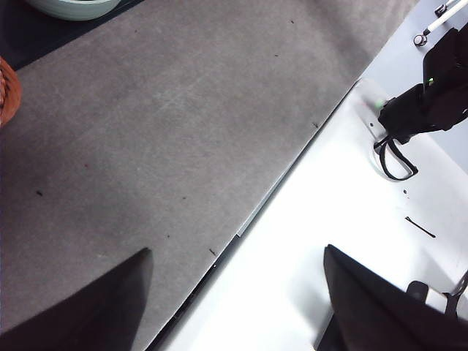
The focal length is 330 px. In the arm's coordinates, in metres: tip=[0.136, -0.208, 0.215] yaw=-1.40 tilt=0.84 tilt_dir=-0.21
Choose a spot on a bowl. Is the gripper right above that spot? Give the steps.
Bowl: pixel (82, 11)
Spot straight below the gripper: (155, 293)
Offset right in the image ≈ -0.095 m
Offset up in the image ≈ 0.236 m
Image right, in the arm's axes = (cos(yaw), sin(yaw)) = (cos(-1.40), sin(-1.40)) = (0.170, -0.985)
Image up, in the arm's axes = (-sin(yaw), cos(yaw)) = (0.985, 0.170)
Move = offset right · image right + offset up · image up = -0.095 · (0.170, -0.985) + 0.236 · (0.985, 0.170) = (0.216, 0.134) m
New position = tip + move = (0.136, -0.208) + (0.216, 0.134) = (0.352, -0.074) m
Distance to move = √(0.216² + 0.134²) = 0.254 m
Lined up (within 0.02 m)? 0.254 ≥ 0.02, so no
